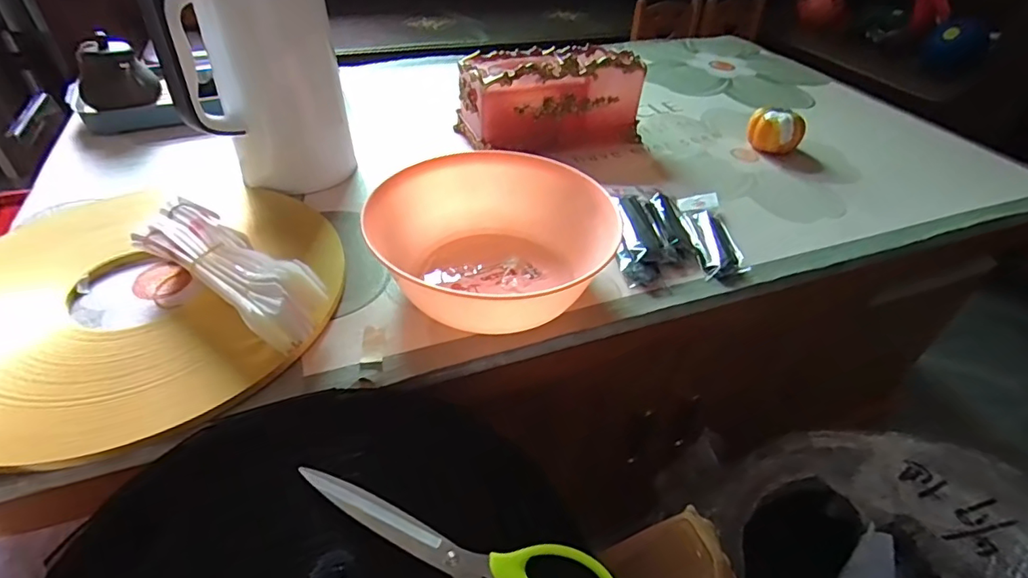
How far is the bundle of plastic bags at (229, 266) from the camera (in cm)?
49.1
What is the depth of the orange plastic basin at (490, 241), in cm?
53.8
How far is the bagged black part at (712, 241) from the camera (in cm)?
62.7
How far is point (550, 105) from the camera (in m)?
0.736
